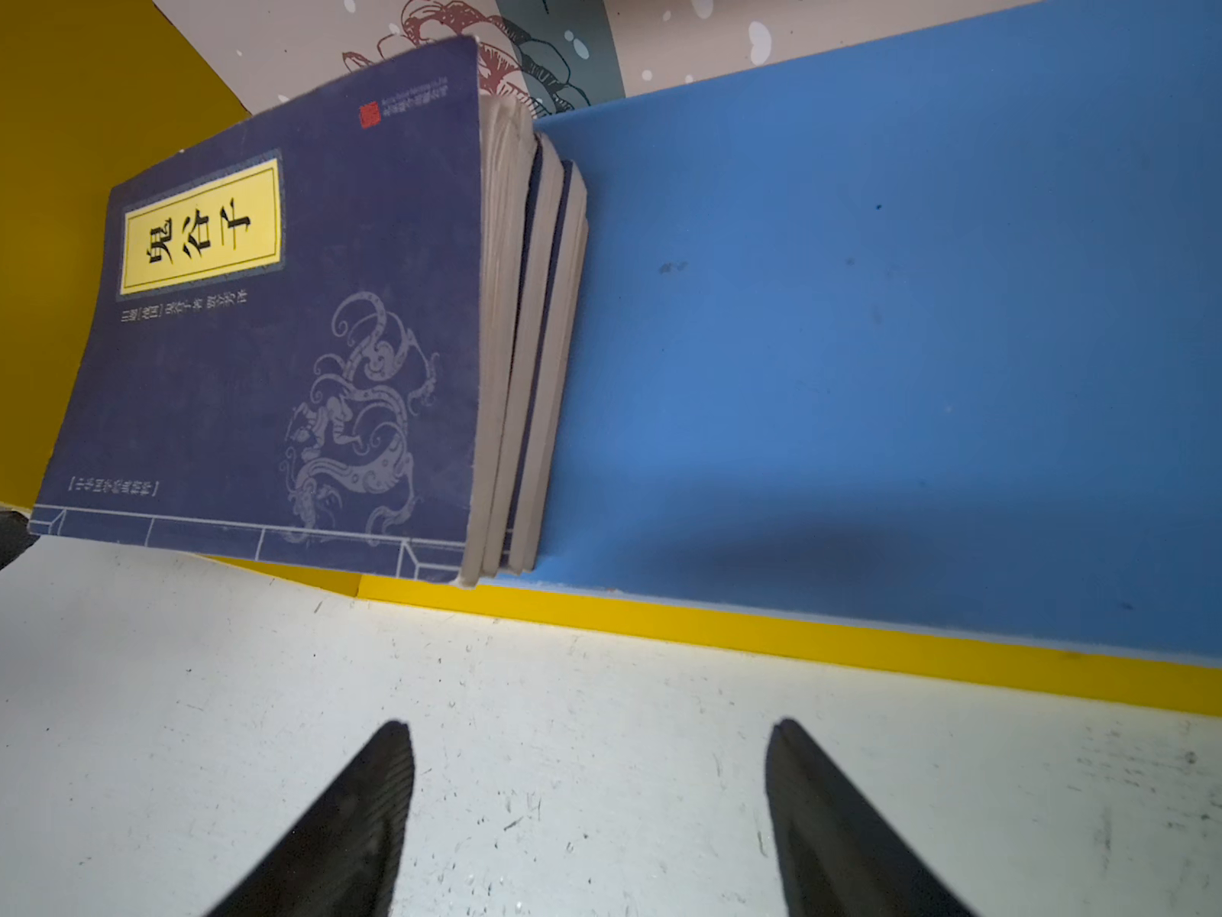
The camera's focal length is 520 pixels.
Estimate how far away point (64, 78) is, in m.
0.194
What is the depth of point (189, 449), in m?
0.167
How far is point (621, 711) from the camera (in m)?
0.267
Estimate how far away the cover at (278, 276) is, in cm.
14.7
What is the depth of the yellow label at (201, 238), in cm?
19.1
